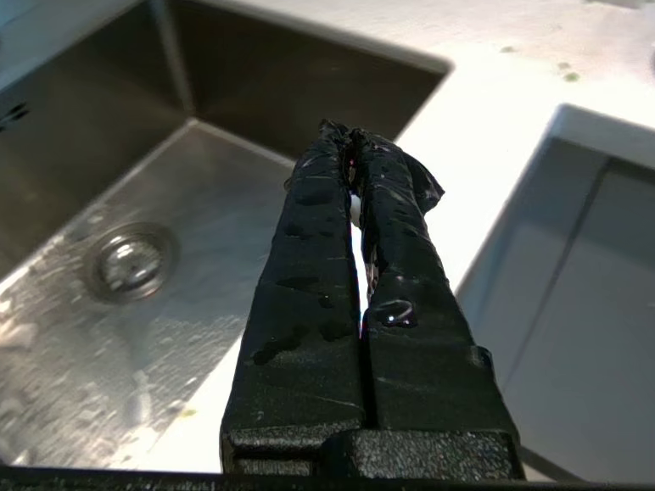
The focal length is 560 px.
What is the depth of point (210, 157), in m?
0.780
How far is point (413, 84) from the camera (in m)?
0.564
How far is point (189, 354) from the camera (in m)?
0.589
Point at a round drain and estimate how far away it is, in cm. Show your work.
Position in the image: (131, 256)
Endpoints: (87, 262), (174, 262)
Apparent size = 174 - 87 = 87 px
Actual size ≈ 10.8 cm
Depth = focal length * actual size / apparent size = 560 * 10.8 / 87 = 69.5 cm
